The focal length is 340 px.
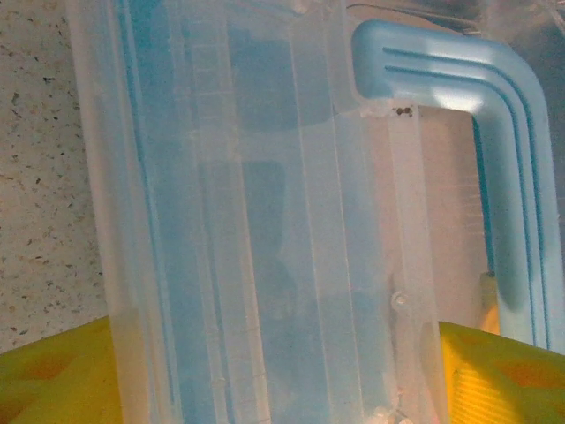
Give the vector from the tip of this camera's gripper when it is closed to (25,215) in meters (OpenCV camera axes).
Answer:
(-0.126, -0.032, 0.071)

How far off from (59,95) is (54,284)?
3.83 inches

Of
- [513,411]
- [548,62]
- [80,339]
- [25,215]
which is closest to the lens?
[513,411]

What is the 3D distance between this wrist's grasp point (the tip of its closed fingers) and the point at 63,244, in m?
0.141

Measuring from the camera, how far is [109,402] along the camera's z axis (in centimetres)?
6.8

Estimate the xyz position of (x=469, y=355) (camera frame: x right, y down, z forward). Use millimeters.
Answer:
(38, 29, 69)

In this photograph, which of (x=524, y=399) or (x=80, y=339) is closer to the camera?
(x=524, y=399)

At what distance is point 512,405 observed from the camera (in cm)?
5.5

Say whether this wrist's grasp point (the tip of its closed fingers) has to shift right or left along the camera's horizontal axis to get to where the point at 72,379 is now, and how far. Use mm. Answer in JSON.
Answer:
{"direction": "left", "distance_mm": 39}

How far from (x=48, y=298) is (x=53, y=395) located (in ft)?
0.452

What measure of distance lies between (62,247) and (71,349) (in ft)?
0.403

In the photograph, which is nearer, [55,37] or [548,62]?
[55,37]

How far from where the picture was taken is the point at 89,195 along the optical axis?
0.184 m

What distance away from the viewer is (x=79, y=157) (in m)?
0.182

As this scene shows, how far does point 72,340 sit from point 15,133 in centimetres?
13.8

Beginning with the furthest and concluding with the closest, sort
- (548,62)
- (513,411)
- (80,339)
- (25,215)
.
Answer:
(548,62) → (25,215) → (80,339) → (513,411)

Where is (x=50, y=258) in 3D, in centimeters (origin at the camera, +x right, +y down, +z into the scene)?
(-11.6, 2.3, 17.0)

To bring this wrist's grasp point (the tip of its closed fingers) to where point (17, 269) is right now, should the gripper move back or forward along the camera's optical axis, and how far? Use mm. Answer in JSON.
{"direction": "forward", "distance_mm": 68}

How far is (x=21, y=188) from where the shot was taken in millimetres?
165

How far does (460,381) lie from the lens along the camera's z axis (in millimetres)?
70

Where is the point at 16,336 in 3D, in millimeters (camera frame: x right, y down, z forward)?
(-125, 58, 160)

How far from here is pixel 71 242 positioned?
177 millimetres

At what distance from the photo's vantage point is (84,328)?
0.081 m

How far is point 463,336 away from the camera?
0.078 metres

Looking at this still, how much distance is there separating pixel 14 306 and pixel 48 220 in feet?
0.140

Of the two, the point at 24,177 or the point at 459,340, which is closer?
the point at 459,340

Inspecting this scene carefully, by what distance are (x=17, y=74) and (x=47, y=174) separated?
5.0 cm
